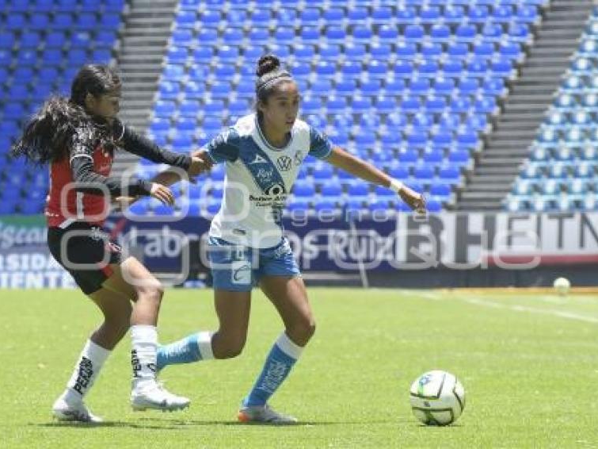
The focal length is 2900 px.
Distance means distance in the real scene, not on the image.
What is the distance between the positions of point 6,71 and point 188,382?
1999 inches

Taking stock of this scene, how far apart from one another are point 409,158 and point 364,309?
20.1m

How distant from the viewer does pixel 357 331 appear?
124 ft

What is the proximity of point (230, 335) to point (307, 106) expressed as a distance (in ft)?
171

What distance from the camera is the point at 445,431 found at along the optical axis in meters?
17.4

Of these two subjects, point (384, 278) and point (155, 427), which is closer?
point (155, 427)

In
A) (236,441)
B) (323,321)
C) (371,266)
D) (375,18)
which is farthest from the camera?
(375,18)

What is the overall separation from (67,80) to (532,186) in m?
14.1

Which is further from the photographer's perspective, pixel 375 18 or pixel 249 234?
pixel 375 18

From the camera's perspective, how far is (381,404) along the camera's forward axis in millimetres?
21019

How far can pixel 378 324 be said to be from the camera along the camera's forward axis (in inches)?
1601

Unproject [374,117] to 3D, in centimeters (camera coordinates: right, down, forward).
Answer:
(181, -256, 6976)

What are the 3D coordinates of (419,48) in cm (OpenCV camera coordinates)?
(296, -432, 7139)

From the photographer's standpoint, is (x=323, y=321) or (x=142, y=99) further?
(x=142, y=99)

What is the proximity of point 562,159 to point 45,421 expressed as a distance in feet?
159

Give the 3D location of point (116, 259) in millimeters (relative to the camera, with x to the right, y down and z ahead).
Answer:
(-1140, 215, 18073)

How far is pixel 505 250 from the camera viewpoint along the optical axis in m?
60.1

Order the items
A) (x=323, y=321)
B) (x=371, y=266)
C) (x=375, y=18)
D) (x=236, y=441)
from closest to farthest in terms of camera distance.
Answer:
(x=236, y=441), (x=323, y=321), (x=371, y=266), (x=375, y=18)

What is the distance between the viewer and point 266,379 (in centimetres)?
1906

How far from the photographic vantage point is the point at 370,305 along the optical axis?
166 feet

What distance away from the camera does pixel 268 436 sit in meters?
16.9

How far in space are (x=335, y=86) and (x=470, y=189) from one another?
22.3 ft

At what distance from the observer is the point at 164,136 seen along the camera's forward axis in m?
70.4
